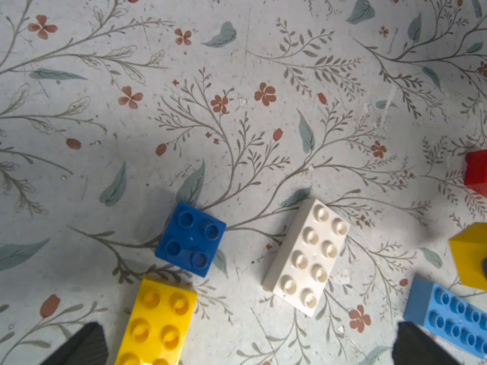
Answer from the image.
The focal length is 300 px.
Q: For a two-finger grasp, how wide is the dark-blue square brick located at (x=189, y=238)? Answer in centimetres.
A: around 3.2 centimetres
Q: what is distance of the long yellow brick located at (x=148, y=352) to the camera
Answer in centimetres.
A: around 16.0 centimetres
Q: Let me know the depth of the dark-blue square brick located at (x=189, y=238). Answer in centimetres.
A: around 17.2 centimetres
